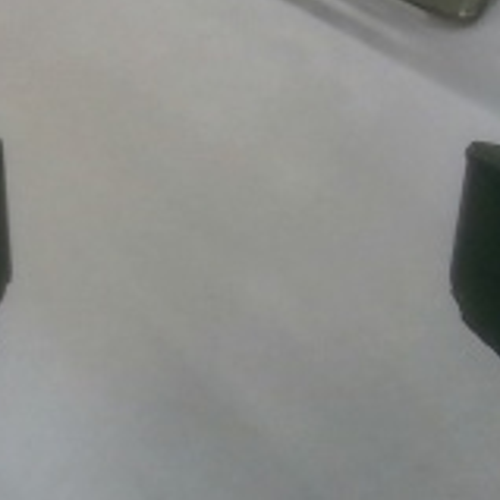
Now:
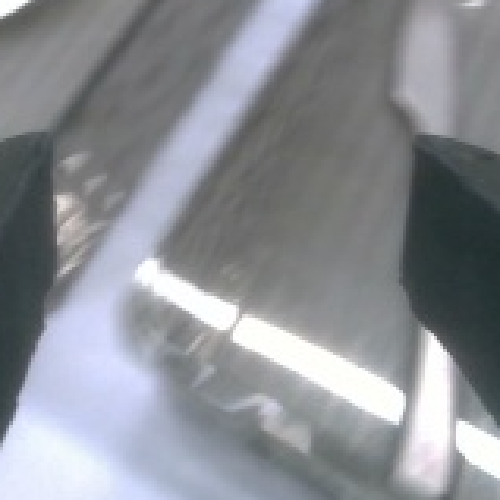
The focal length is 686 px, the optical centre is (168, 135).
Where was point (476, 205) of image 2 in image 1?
on the gripper
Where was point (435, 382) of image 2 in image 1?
out of view
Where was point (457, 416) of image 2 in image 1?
out of view
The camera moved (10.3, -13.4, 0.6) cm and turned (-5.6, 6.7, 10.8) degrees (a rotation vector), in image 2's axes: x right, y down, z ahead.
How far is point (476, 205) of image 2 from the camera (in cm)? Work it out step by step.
Match in image 1: it moves with the camera, so can't triangulate
Depth by eye ≈ 8.3 cm
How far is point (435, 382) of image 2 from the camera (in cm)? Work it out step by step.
Match in image 1: out of view, so can't triangulate
Depth by eye ≈ 20.5 cm
